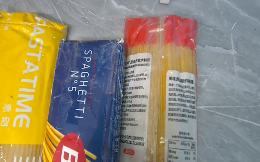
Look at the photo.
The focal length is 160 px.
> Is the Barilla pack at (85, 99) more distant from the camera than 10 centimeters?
yep
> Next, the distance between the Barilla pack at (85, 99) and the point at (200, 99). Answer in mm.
130 millimeters
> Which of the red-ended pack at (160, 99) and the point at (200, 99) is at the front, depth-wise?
the red-ended pack at (160, 99)
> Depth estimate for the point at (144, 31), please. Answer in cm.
18 centimeters
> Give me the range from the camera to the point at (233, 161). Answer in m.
0.17 meters
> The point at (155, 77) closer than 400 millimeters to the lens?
yep
